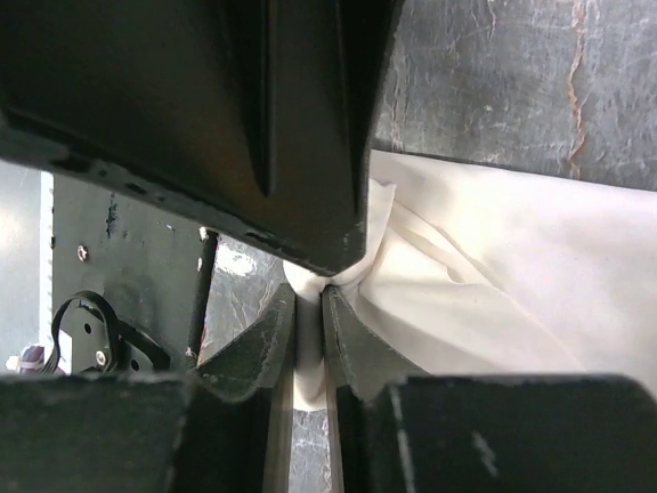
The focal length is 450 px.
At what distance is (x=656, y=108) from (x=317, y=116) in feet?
0.273

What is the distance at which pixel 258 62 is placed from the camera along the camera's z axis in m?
0.063

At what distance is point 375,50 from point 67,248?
8.91 inches

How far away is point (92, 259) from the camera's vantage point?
0.228m

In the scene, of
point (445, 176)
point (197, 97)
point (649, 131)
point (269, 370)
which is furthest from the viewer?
point (445, 176)

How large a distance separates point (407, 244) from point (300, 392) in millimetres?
63

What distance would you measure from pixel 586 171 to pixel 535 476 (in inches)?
4.07

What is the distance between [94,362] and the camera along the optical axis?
0.244m

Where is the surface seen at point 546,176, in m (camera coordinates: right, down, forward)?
(0.058, -0.019, 0.119)

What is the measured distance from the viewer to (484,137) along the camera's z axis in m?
0.125

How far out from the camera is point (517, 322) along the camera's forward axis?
12.8cm

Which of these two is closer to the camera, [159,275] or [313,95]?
[313,95]

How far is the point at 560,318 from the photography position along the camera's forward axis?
12.3 centimetres

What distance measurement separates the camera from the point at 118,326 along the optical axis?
0.230m

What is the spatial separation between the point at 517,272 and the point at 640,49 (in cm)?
6.1

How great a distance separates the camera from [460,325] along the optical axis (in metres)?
0.135

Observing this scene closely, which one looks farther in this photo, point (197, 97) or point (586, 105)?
point (586, 105)

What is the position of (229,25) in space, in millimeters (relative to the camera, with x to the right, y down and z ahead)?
(-13, -30, 59)

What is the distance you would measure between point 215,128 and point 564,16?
96mm

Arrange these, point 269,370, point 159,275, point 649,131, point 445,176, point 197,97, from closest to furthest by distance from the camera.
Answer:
point 197,97 → point 269,370 → point 649,131 → point 445,176 → point 159,275

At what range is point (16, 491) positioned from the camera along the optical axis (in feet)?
0.097

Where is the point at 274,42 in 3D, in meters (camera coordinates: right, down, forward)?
(-0.008, -0.029, 0.062)

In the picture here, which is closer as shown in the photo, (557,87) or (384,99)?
(557,87)
